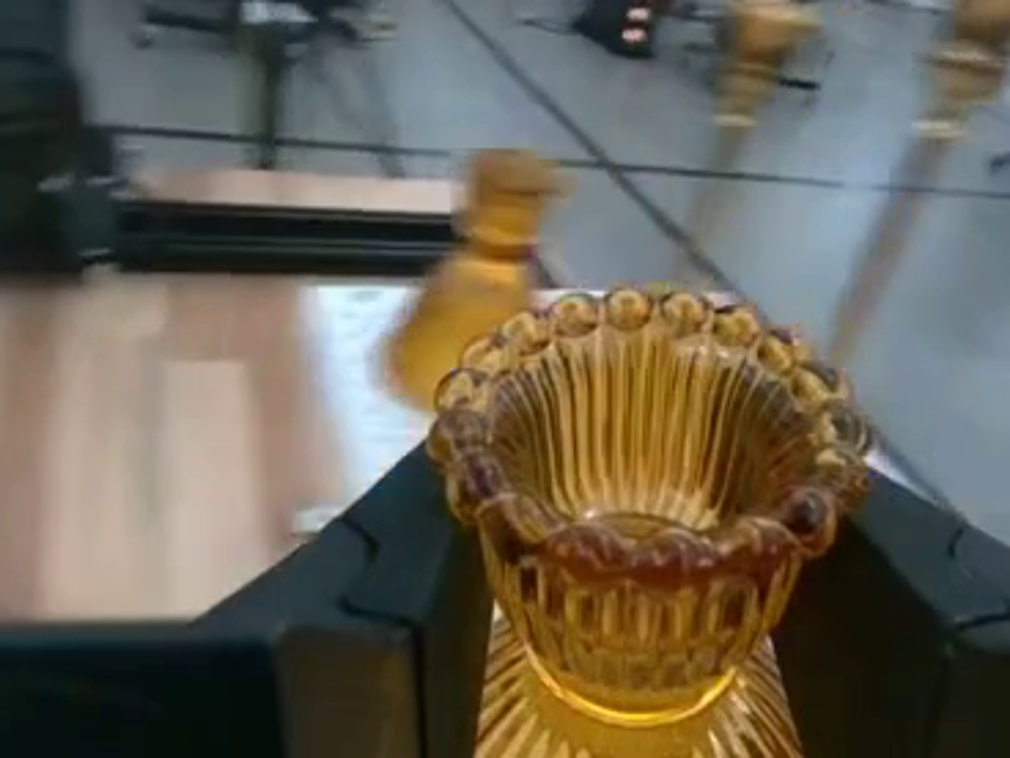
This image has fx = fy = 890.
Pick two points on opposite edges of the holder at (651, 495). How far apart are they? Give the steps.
True size ≈ 3.1 cm
Opposite edges: (476, 535), (838, 535)
Apparent size = 838 − 476 = 362 px
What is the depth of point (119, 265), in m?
0.602
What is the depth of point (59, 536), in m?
0.411
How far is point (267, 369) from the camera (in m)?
0.554
